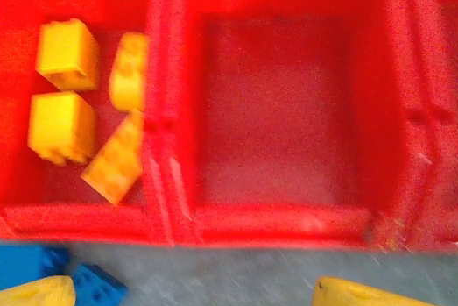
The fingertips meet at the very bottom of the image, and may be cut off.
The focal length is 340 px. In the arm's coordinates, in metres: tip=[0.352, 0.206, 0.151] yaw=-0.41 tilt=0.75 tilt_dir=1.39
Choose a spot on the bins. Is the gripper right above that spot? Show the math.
Bins: at (172, 220)
Going straight down, the gripper lands at: (237, 275)
Gap right in the picture ~ -0.031 m
Gap up in the picture ~ 0.030 m
Picture right, in the arm's axes = (cos(yaw), sin(yaw)) = (cos(-0.41), sin(-0.41)) = (0.917, -0.399)
Picture up, in the arm's axes = (-sin(yaw), cos(yaw)) = (0.399, 0.917)
Move = gap right * picture right + gap up * picture up = -0.031 * (0.917, -0.399) + 0.030 * (0.399, 0.917) = (-0.016, 0.040) m
Goal = tip + move = (0.352, 0.206) + (-0.016, 0.040) = (0.336, 0.246) m
Distance to move = sqrt((-0.016)**2 + 0.040**2) = 0.043 m
Lined up (within 0.02 m)? 0.043 >= 0.02, so no
